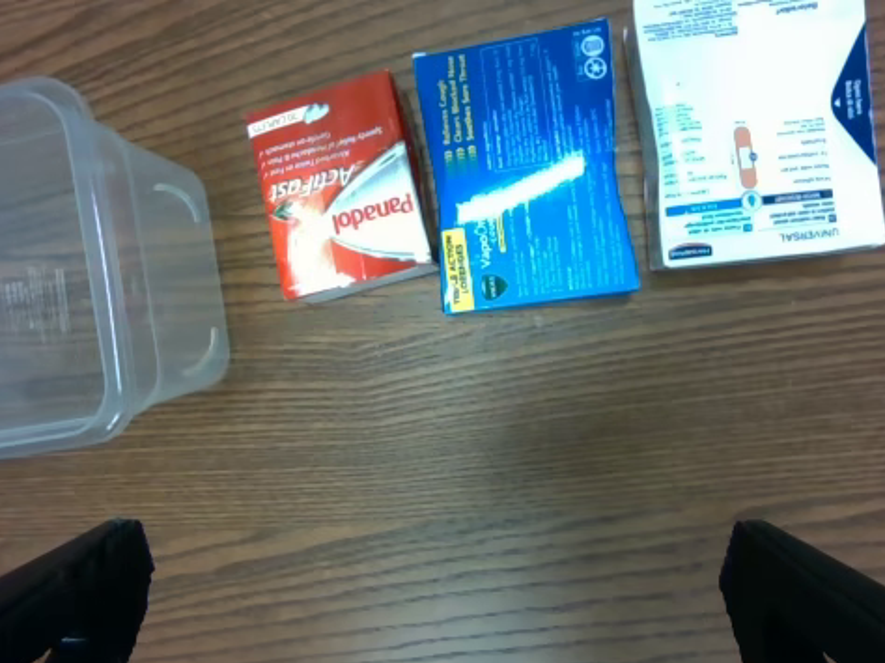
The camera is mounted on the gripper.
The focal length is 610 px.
Input: Turning the picture 90 degrees anticlockwise into portrait, which half would hold the container seen at (32, 310), the bottom or top?
Output: Bottom
Input: If you counted objects on each side of the photo's vertical midline, which side's count, left or right, would include the container seen at (32, 310)?
Output: Left
